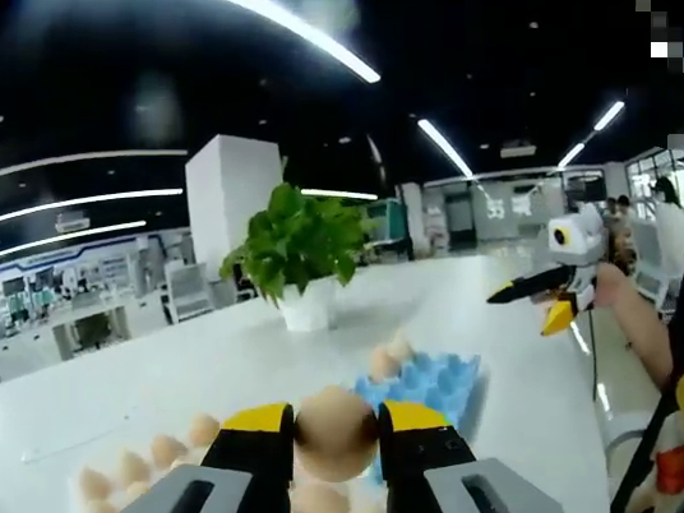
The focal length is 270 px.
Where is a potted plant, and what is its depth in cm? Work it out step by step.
Position in the image: (305, 240)
Opposite edges: (273, 300), (322, 199)
Apparent size = sqrt((322 - 273)^2 + (300 - 199)^2) = 112 px
True size: about 25.0 cm
Depth = focal length * true size / apparent size = 270 * 25.0 / 112 = 60.3 cm
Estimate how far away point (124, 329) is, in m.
2.08
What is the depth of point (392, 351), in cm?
37.1
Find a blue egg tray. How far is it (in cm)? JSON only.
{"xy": [439, 383], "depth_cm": 28.1}
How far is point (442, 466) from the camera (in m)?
0.05
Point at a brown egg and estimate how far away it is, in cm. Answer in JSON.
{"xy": [337, 425], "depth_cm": 9.4}
